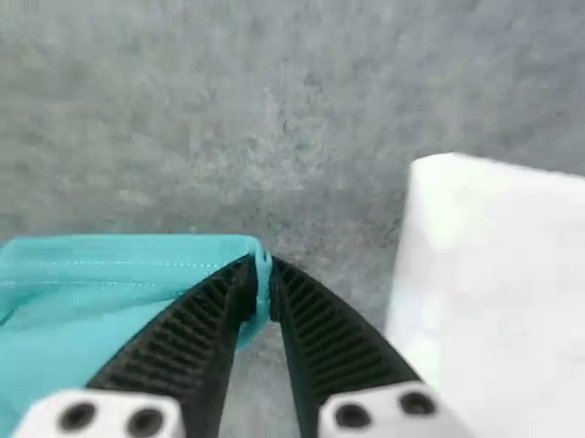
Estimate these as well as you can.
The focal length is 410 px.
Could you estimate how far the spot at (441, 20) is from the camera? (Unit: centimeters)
15.1 centimeters.

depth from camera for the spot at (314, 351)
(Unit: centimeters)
9.3 centimeters.

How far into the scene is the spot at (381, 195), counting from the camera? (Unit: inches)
6.3 inches.

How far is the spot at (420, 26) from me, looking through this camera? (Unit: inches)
6.0 inches.

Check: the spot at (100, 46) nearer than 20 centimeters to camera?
Yes.

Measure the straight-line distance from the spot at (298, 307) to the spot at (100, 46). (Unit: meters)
0.117 meters.

